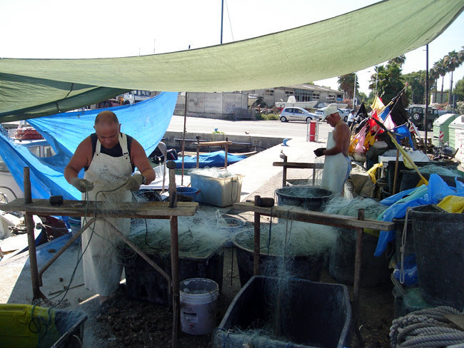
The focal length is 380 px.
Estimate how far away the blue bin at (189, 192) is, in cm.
640.2
